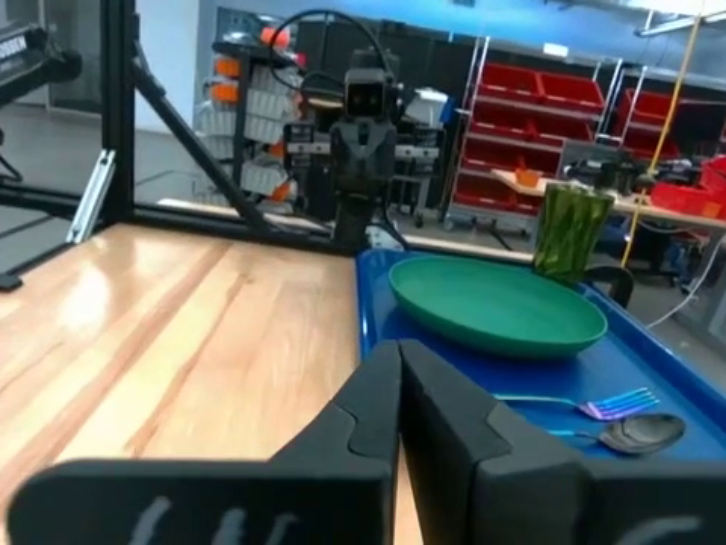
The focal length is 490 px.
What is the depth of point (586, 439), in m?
0.395
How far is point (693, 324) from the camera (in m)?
2.932
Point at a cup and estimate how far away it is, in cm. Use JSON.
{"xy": [569, 227], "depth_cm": 64.5}
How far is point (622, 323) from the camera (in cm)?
60.1
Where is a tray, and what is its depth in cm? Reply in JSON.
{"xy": [708, 397], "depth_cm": 45.6}
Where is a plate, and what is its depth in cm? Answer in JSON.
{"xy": [496, 303], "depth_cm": 62.1}
